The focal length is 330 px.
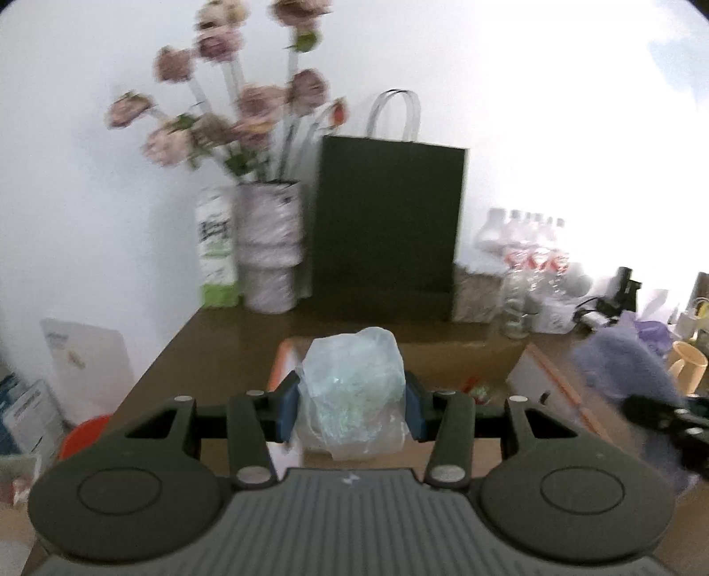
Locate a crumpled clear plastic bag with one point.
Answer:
(354, 390)

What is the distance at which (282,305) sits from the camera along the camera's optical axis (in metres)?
0.622

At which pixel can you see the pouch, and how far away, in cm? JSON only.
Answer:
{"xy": [621, 367], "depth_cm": 15.8}

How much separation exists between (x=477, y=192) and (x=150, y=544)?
713 millimetres

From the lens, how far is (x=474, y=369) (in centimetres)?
42.4

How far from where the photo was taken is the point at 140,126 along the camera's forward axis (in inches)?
22.48

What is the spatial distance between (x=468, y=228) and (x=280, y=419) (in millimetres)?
652

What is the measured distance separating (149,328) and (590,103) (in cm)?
125.5

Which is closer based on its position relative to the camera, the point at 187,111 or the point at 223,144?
the point at 223,144

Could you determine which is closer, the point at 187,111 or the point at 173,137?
the point at 173,137

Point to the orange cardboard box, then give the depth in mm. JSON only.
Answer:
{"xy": [559, 382], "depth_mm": 329}

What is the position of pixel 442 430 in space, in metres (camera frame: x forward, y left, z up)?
(0.079, -0.024, -0.035)

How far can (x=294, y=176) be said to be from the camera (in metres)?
0.614

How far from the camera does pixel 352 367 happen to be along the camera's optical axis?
0.135 m

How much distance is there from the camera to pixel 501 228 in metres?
0.645

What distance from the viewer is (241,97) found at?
14.89 inches

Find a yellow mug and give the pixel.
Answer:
[689,365]

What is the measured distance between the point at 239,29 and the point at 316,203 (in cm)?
43.9

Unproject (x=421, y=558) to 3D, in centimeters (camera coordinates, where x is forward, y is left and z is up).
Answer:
(3.7, -1.0, -3.9)

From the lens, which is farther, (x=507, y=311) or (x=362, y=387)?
(x=507, y=311)

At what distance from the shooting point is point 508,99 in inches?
21.53
